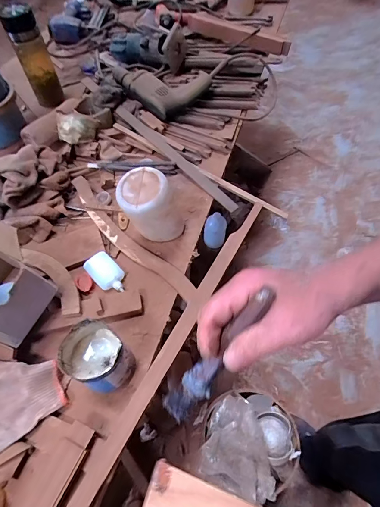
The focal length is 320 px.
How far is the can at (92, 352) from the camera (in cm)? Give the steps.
Opposite edges: (65, 337), (131, 378)
Actual span ~ 11.9 cm
Apparent span = sqrt((131 - 65)**2 + (378 - 337)**2) = 78 px
Distance from the camera = focal length * actual span / apparent span = 320 * 11.9 / 78 = 48.8 cm
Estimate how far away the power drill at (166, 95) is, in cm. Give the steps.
Opposite edges: (113, 76), (211, 82)
Actual span ~ 26.5 cm
Apparent span = sqrt((211 - 113)**2 + (82 - 76)**2) = 98 px
Distance from the camera = focal length * actual span / apparent span = 320 * 26.5 / 98 = 86.5 cm
